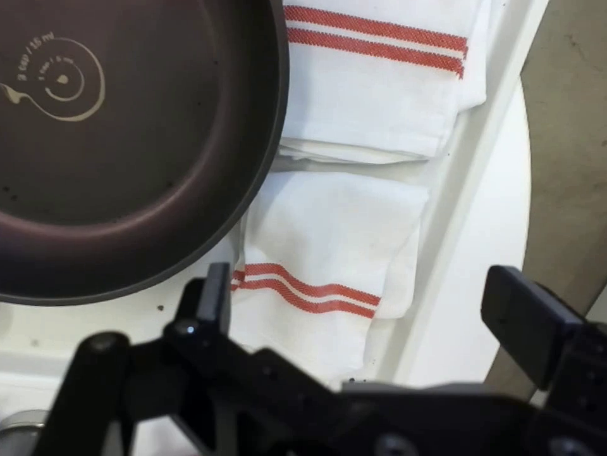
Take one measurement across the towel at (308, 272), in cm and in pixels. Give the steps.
Physical span ≈ 15.1 cm
Opposite edges: (240, 261), (409, 289)
Span in the image = √((409 − 240)² + (289 − 261)²) = 171 px
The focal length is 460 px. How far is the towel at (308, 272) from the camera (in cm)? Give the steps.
Depth = focal length × physical span ÷ span in the image = 460 × 15.1 ÷ 171 = 40.6 cm
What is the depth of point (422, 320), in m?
0.42
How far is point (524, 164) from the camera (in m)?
0.41
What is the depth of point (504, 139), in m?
0.40
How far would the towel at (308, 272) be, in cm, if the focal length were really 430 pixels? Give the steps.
Depth = focal length × physical span ÷ span in the image = 430 × 15.1 ÷ 171 = 38.0 cm
